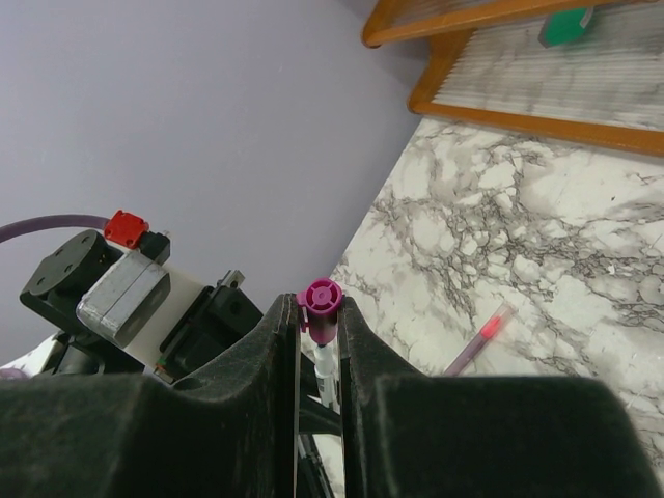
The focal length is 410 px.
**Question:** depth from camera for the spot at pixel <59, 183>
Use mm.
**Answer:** ~633 mm

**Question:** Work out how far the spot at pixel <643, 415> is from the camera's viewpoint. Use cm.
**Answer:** ~28.4 cm

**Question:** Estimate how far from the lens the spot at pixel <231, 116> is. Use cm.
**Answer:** ~68.3 cm

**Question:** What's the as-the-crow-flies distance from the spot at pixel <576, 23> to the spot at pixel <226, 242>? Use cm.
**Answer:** ~60.8 cm

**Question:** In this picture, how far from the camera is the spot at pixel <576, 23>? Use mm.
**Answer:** ~455 mm

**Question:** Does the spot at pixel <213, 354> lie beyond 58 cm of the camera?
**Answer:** No

